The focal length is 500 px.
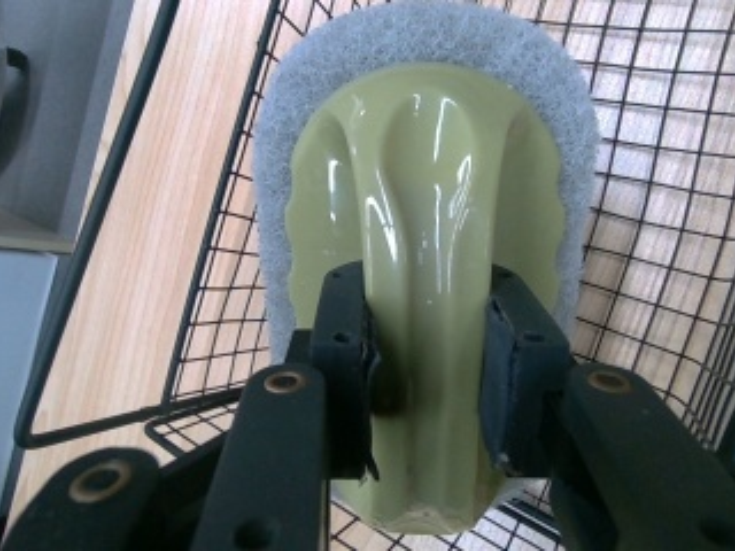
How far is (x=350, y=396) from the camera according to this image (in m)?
0.08

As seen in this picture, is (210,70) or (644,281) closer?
(644,281)

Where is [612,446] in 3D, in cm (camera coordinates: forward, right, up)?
(5.9, 2.9, -2.0)

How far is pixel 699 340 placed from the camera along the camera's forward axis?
0.16 m

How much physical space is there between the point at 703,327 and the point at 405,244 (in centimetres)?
13.1

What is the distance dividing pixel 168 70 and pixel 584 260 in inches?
9.91

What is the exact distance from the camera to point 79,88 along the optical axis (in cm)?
132.0

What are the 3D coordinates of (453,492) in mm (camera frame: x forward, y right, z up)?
(89, 15, -39)

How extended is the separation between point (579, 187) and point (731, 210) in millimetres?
84

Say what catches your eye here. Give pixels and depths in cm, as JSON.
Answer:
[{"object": "pale green handle", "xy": [432, 230], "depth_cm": 8.6}]

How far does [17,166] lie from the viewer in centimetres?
145.1

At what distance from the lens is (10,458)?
1.23m

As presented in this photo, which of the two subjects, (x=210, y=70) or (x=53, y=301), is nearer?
(x=210, y=70)

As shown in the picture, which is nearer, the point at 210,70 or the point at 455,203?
the point at 455,203

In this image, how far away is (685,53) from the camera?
16.7 cm

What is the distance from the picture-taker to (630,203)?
173mm

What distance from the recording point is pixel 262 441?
60 millimetres

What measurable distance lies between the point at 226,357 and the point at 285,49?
16.0 cm
